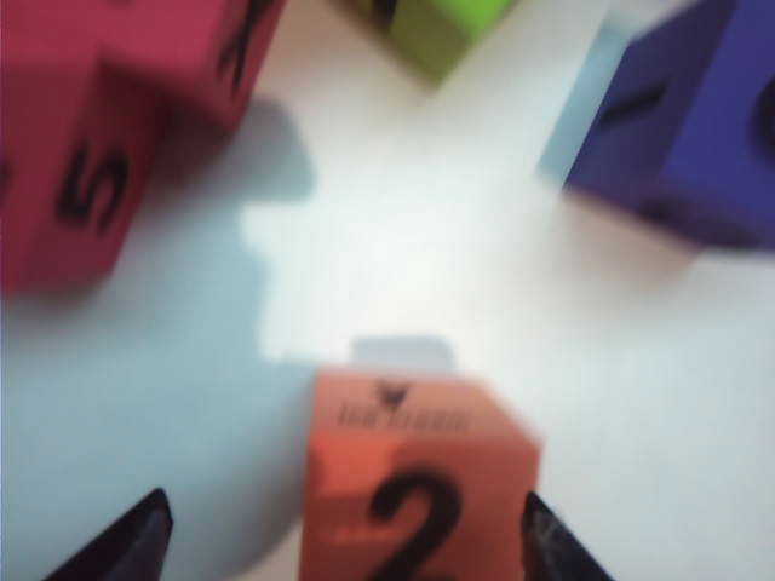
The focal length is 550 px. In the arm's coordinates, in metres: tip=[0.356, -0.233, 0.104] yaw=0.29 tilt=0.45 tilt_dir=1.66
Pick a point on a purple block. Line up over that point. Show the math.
Purple block: at (679, 148)
Spot straight below the gripper: (344, 470)
Gap right in the image ≈ 0.067 m
Gap up in the image ≈ 0.069 m
Image right, in the arm's axes = (cos(yaw), sin(yaw)) = (cos(0.29), sin(0.29)) = (0.958, 0.286)
Image up, in the arm's axes = (-sin(yaw), cos(yaw)) = (-0.286, 0.958)
Move = gap right * image right + gap up * image up = 0.067 * (0.958, 0.286) + 0.069 * (-0.286, 0.958) = (0.044, 0.085) m
Target = tip + move = (0.356, -0.233) + (0.044, 0.085) = (0.400, -0.148) m
Length of the move = sqrt(0.044^2 + 0.085^2) = 0.096 m
Lined up already (within 0.02 m)? 0.096 >= 0.02, so no
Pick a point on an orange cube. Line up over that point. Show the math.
Orange cube: at (420, 469)
Spot straight below the gripper: (344, 470)
Gap right in the image ≈ 0.016 m
Gap up in the image ≈ 0.001 m
Image right, in the arm's axes = (cos(yaw), sin(yaw)) = (cos(0.29), sin(0.29)) = (0.958, 0.286)
Image up, in the arm's axes = (-sin(yaw), cos(yaw)) = (-0.286, 0.958)
Move = gap right * image right + gap up * image up = 0.016 * (0.958, 0.286) + 0.001 * (-0.286, 0.958) = (0.015, 0.006) m
Target = tip + move = (0.356, -0.233) + (0.015, 0.006) = (0.371, -0.227) m
Length of the move = sqrt(0.015^2 + 0.006^2) = 0.016 m
Lined up already (within 0.02 m)? 0.016 < 0.02, so yes
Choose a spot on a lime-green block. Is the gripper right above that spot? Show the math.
Lime-green block: at (434, 30)
Spot straight below the gripper: (344, 470)
Gap right in the image ≈ 0.018 m
Gap up in the image ≈ 0.095 m
Image right, in the arm's axes = (cos(yaw), sin(yaw)) = (cos(0.29), sin(0.29)) = (0.958, 0.286)
Image up, in the arm's axes = (-sin(yaw), cos(yaw)) = (-0.286, 0.958)
Move = gap right * image right + gap up * image up = 0.018 * (0.958, 0.286) + 0.095 * (-0.286, 0.958) = (-0.010, 0.096) m
Target = tip + move = (0.356, -0.233) + (-0.010, 0.096) = (0.346, -0.137) m
Length of the move = sqrt((-0.010)^2 + 0.096^2) = 0.097 m
Lined up (within 0.02 m)? 0.097 >= 0.02, so no
